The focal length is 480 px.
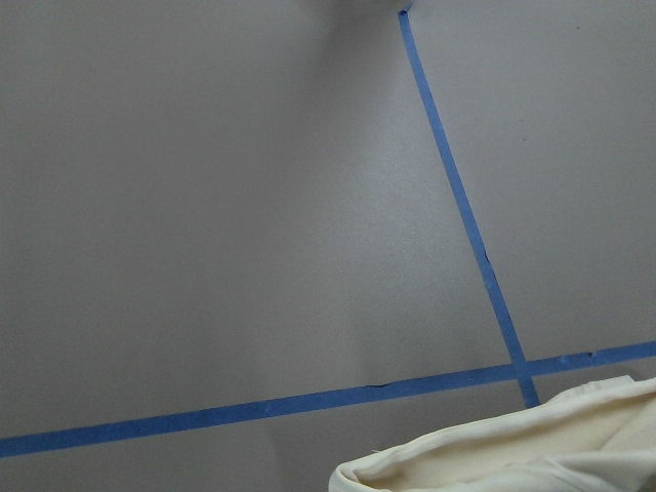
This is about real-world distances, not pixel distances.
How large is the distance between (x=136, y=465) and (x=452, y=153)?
0.32 meters

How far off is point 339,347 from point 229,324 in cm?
7.3

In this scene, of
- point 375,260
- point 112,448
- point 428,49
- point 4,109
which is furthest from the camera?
point 428,49

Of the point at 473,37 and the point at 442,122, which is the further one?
the point at 473,37

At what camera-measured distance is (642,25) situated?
49.8cm

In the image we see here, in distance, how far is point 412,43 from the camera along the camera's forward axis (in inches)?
17.54

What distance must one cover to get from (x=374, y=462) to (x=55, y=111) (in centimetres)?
34.3

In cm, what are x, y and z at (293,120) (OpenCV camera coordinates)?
(-2.8, -10.5, 39.0)

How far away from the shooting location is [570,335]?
13.02 inches

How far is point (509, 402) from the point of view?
0.30 m

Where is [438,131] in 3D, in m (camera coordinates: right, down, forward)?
(0.092, -0.099, 0.401)

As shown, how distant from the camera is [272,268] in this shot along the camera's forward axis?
329 millimetres

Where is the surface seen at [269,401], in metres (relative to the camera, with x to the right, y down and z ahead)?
(-0.036, 0.093, 0.289)

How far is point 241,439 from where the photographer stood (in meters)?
0.28

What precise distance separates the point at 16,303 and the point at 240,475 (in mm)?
176

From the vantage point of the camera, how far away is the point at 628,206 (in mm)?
388

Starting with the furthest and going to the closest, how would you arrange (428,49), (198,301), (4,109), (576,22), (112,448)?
(576,22)
(428,49)
(4,109)
(198,301)
(112,448)

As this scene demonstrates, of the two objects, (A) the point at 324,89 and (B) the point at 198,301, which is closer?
(B) the point at 198,301

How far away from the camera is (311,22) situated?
1.457 feet

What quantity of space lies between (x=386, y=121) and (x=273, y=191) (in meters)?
0.12

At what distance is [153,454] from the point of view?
10.62 inches

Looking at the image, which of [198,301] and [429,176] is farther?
[429,176]

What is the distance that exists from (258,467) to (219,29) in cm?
36.2
